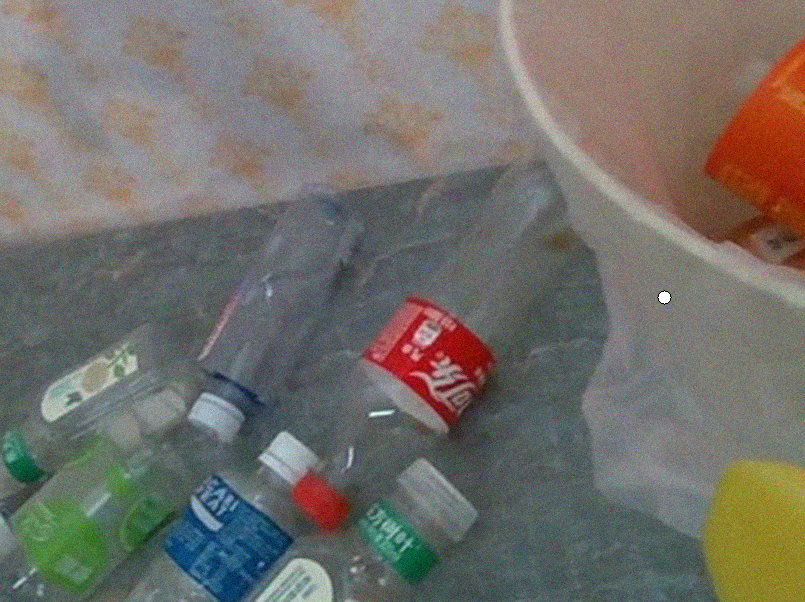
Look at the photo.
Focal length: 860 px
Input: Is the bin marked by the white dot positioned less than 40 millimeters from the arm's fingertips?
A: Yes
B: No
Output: B: No
